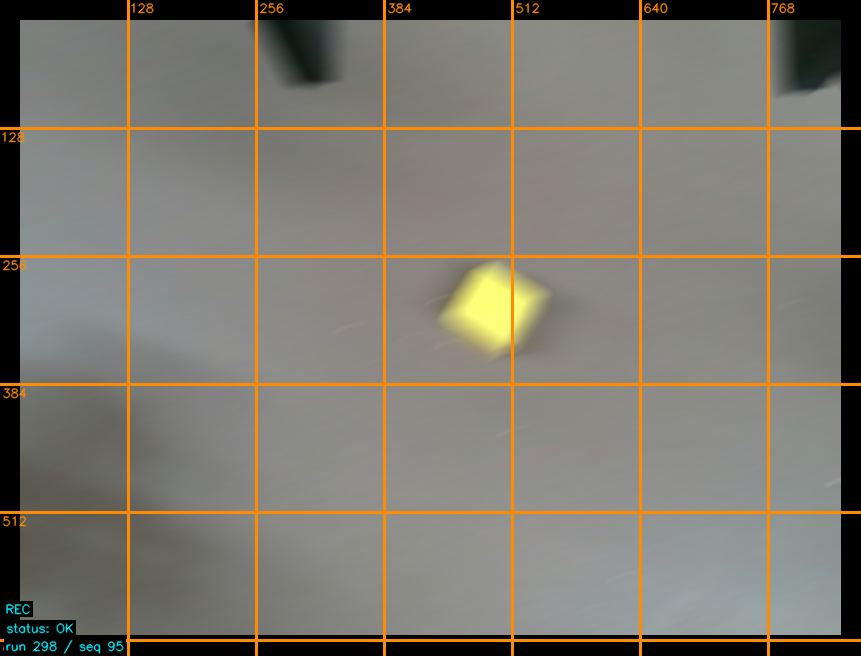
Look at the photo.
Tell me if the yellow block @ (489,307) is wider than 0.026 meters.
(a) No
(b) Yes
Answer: (b)
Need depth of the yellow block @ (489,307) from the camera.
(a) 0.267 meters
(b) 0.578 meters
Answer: (b)
